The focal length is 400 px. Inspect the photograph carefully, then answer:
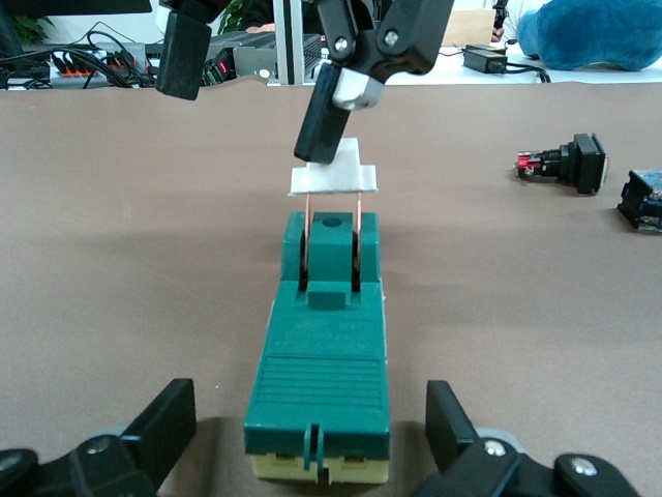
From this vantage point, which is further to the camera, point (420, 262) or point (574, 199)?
point (574, 199)

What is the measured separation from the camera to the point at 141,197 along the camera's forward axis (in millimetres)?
311

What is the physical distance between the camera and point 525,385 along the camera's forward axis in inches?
6.35

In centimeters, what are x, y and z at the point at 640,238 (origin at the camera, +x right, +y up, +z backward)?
(19.5, 0.9, -25.3)

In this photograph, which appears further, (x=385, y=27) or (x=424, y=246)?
(x=424, y=246)

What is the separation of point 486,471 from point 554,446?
2.43 inches

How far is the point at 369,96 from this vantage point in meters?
0.165

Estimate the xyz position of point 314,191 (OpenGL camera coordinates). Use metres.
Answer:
(-0.009, 0.028, -0.181)

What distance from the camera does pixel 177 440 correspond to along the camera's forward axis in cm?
13.6

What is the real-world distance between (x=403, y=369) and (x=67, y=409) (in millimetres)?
134

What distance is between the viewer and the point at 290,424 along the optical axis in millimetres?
115

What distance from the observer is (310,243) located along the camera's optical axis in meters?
0.165

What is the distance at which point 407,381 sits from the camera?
16.4 centimetres

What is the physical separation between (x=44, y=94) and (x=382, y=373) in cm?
73.7

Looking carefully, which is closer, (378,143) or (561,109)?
(378,143)

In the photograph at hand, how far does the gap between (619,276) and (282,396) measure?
202mm

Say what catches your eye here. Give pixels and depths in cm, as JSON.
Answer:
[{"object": "white lever", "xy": [333, 178], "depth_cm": 18.2}]

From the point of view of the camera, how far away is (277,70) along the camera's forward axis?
698 millimetres
